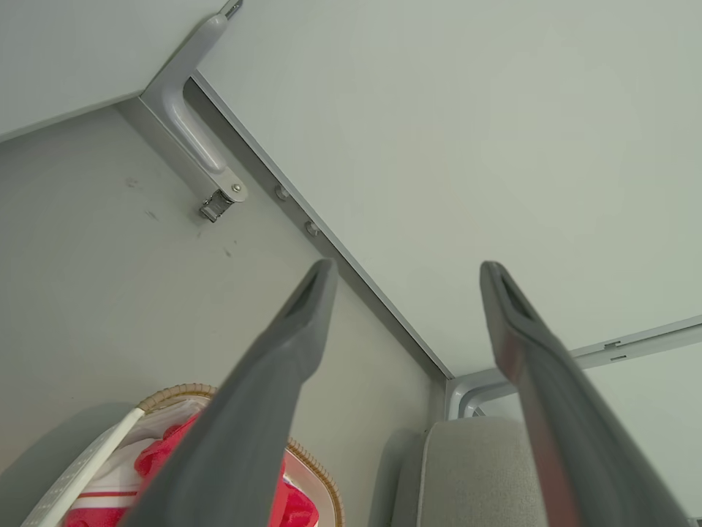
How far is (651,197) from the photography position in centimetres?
53.5

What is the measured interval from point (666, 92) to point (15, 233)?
866 mm

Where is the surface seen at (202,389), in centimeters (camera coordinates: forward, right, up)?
(37.4, -14.3, -12.4)

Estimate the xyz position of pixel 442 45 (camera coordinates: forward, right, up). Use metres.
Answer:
(0.503, 0.137, 0.325)

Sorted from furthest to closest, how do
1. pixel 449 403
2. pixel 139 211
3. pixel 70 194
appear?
1. pixel 449 403
2. pixel 139 211
3. pixel 70 194

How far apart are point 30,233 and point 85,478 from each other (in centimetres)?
32.2

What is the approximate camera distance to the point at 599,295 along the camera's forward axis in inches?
27.00

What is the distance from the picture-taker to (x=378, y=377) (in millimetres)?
847

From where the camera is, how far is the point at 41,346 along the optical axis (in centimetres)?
42.7

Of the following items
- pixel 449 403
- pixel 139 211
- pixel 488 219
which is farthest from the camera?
pixel 449 403

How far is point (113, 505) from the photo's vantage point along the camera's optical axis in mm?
318

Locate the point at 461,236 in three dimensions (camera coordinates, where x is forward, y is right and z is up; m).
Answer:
(0.692, 0.224, 0.055)

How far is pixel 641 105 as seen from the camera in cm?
46.0

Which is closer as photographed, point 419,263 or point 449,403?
point 419,263

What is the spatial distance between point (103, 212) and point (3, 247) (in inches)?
4.69

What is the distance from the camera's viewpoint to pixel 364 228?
74.4 cm

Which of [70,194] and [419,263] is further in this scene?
[419,263]

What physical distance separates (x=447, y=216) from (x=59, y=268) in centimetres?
58.6

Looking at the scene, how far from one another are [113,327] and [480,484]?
0.59 m

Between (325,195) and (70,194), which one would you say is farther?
(325,195)

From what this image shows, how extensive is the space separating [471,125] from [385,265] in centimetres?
34.9

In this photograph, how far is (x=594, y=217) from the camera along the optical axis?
1.933ft

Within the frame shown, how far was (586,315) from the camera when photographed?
0.72 m
